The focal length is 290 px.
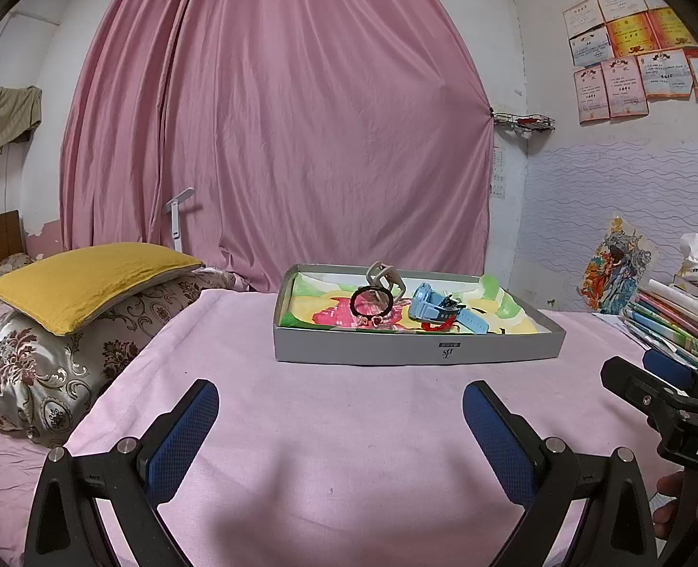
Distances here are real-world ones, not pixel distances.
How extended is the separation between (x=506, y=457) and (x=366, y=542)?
93 mm

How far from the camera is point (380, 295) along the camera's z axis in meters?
0.383

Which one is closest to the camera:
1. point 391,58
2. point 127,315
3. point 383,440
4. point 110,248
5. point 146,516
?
point 146,516

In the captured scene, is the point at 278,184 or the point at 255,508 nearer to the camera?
the point at 255,508

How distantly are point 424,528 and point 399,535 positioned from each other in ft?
0.049

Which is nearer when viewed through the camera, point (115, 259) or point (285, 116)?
point (115, 259)

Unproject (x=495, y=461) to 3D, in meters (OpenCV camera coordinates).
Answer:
(0.049, 0.058, 0.075)

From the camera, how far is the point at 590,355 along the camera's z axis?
30.7cm

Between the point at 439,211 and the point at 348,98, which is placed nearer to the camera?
the point at 348,98

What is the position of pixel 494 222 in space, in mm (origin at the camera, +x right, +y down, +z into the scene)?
(742, -319, 1355)

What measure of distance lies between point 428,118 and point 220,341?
1.307 metres

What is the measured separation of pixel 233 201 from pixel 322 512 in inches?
53.33

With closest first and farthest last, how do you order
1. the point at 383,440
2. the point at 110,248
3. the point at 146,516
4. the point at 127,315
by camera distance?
the point at 146,516
the point at 383,440
the point at 127,315
the point at 110,248

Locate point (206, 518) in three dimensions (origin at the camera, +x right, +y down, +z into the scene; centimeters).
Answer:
(-7.5, 12.2, 10.3)

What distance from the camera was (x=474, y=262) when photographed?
4.529 feet

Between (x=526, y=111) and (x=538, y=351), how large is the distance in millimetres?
1551

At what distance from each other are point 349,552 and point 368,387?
14.7 centimetres

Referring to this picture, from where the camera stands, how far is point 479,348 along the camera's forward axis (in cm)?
27.0

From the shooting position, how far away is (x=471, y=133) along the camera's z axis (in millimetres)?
1195

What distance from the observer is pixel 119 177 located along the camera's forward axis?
3.728ft

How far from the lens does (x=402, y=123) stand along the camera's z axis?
118.2cm

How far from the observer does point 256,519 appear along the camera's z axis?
0.364 ft

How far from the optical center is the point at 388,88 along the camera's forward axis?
1122mm
